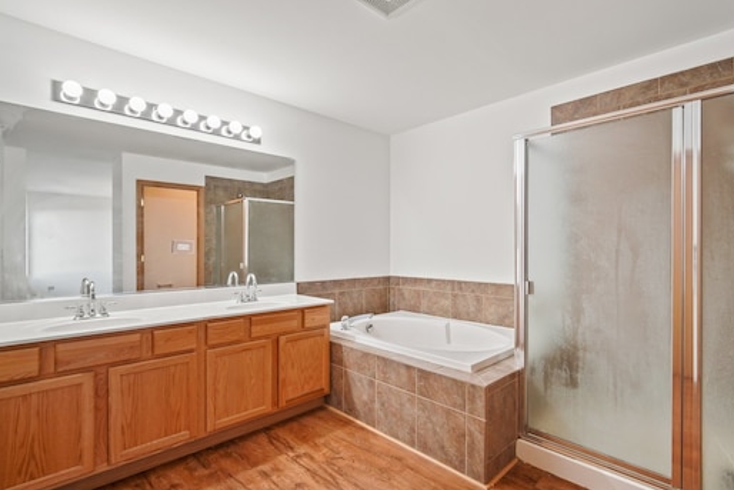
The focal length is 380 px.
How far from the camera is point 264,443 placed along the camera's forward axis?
2451mm

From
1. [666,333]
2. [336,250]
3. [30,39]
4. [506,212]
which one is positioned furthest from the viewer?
[336,250]

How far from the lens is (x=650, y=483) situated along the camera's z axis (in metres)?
1.73

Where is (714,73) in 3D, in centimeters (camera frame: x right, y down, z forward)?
(197, -97, 206)

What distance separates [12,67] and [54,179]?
591 millimetres

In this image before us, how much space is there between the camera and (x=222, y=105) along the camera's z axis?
2926 millimetres

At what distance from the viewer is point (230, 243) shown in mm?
2913

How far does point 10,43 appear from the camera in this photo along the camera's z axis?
2.15 m

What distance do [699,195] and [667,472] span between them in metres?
1.31

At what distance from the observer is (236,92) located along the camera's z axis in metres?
3.01

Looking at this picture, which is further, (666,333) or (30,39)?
(30,39)

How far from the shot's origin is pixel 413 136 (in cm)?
384

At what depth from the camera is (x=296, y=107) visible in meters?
3.35

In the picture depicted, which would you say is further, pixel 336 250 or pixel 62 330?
pixel 336 250

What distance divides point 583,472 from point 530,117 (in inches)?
94.8

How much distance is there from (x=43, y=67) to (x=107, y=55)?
34cm

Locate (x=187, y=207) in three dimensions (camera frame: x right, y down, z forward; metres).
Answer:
(-1.23, -0.25, 2.72)

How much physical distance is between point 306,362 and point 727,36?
10.7ft

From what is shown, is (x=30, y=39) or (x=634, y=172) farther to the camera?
(x=30, y=39)

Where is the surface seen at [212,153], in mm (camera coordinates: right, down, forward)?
(-1119, -662, 2858)

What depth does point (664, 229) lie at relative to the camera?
1.75m

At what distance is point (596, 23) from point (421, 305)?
2.54m

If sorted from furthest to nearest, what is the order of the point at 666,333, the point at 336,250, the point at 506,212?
the point at 336,250, the point at 506,212, the point at 666,333
